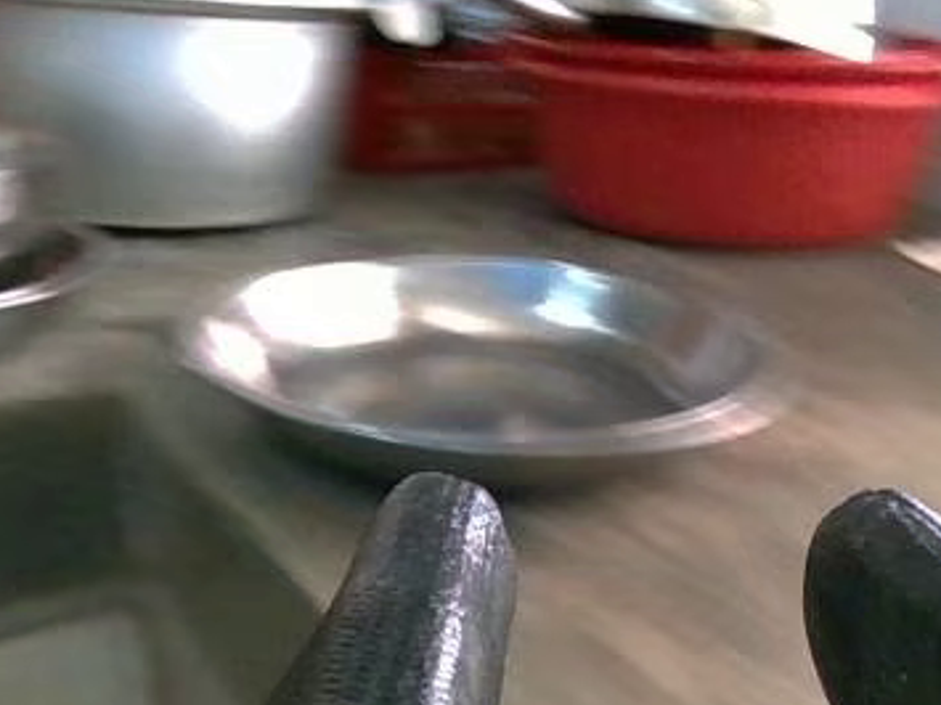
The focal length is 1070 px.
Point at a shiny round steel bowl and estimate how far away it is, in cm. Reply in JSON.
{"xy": [489, 369], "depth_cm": 38.2}
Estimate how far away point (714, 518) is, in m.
0.301
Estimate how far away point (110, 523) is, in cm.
37.7
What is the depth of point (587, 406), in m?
0.360
